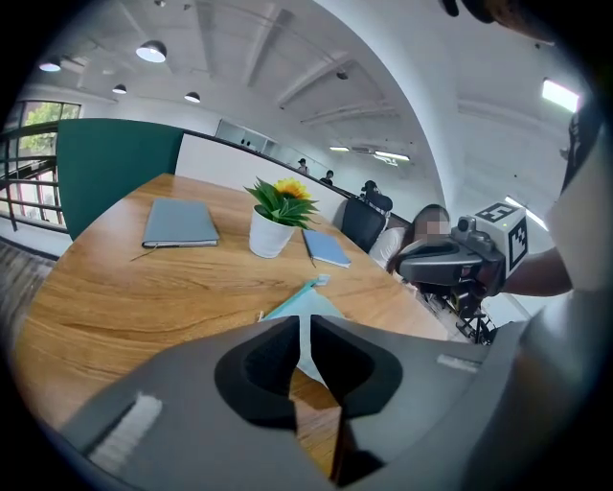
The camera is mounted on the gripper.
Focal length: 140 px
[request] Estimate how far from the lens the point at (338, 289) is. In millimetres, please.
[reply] I'd say 349 millimetres.
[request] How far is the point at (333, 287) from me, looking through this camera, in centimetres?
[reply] Maybe 34.8 centimetres.
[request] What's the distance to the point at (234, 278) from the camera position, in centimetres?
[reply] Looks like 23.8 centimetres.
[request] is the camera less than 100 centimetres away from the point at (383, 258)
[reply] Yep
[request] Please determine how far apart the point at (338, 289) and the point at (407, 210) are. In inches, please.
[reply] Straight line: 197.4 inches.
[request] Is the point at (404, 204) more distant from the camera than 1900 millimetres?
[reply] Yep
